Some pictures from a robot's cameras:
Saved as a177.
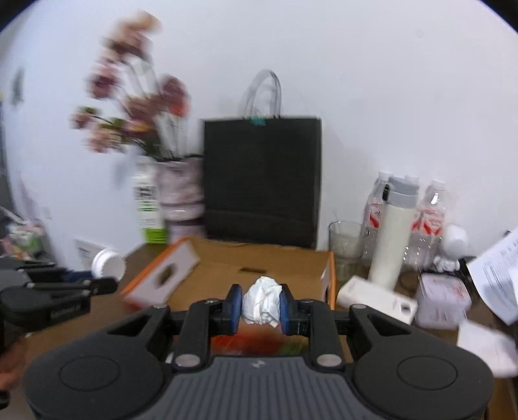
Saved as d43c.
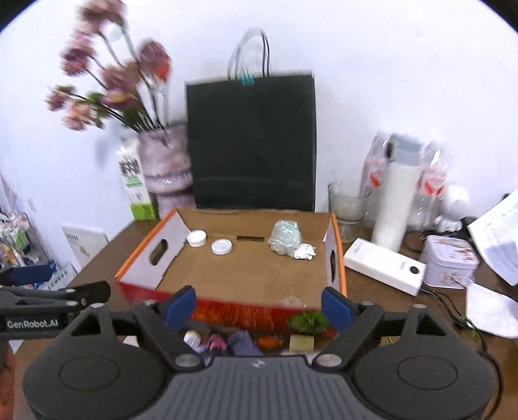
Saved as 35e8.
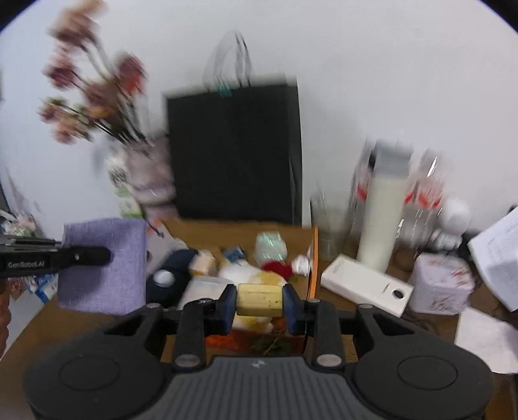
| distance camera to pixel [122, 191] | 55 cm |
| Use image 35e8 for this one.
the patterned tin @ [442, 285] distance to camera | 28 cm |
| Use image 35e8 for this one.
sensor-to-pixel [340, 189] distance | 49 cm |
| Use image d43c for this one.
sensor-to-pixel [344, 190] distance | 49 cm |
